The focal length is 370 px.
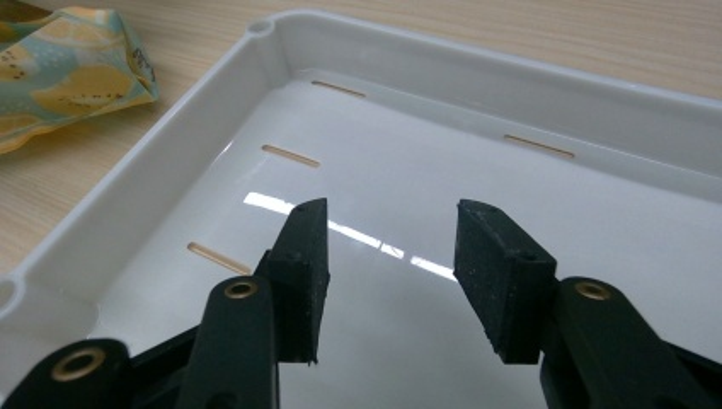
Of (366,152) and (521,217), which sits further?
(366,152)

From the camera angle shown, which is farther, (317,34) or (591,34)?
(591,34)

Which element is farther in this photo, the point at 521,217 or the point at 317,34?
the point at 317,34

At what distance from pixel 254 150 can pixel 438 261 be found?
113mm

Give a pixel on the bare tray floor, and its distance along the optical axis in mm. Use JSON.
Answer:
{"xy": [477, 190], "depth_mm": 178}

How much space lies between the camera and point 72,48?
183mm

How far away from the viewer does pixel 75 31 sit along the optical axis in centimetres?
18.4

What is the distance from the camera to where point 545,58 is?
0.749 feet

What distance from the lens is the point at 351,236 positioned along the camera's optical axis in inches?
6.66

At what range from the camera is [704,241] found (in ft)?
0.515

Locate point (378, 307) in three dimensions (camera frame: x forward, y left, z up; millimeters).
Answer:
(151, -8, -42)

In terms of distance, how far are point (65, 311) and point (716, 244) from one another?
26.6 centimetres

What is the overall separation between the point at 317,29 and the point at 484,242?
0.552ft

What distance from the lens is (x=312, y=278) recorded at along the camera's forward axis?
7.5cm

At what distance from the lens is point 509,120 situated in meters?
0.194

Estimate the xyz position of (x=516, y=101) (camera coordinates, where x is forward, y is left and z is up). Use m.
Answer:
(0.184, -0.078, 0.051)

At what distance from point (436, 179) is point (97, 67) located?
181 mm

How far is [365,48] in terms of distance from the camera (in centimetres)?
20.1
